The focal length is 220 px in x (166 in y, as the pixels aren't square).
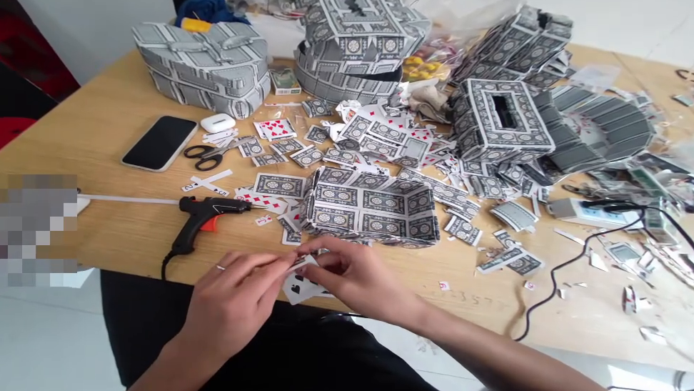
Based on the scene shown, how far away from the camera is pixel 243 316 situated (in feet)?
0.60

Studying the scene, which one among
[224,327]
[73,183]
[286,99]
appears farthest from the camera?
[286,99]

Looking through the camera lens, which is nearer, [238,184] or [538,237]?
[238,184]

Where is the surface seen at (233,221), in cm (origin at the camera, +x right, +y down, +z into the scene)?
(-17.3, 5.4, 31.5)

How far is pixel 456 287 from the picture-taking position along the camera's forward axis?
1.290ft

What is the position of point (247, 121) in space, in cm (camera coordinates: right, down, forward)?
(-19.9, -19.9, 41.3)

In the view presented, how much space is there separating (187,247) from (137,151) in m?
0.30

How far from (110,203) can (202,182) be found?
0.14 meters

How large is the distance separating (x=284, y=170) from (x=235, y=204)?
4.93 inches

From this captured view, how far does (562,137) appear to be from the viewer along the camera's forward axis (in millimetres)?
540

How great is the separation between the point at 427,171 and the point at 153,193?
50.3cm

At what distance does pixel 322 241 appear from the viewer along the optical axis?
264 millimetres

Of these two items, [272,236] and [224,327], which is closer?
[224,327]

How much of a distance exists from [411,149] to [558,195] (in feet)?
1.12

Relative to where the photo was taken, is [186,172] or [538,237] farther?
[538,237]

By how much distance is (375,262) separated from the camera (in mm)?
248

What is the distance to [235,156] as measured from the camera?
367 millimetres

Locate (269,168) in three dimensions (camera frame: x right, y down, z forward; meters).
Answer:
(-0.139, -0.063, 0.381)

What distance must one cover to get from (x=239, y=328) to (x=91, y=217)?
302mm

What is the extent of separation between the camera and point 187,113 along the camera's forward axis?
372 mm

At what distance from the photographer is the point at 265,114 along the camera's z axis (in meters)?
0.43

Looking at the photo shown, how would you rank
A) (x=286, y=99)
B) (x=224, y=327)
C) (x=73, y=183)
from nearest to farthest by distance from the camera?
(x=224, y=327) < (x=73, y=183) < (x=286, y=99)

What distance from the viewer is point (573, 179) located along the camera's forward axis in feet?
1.96
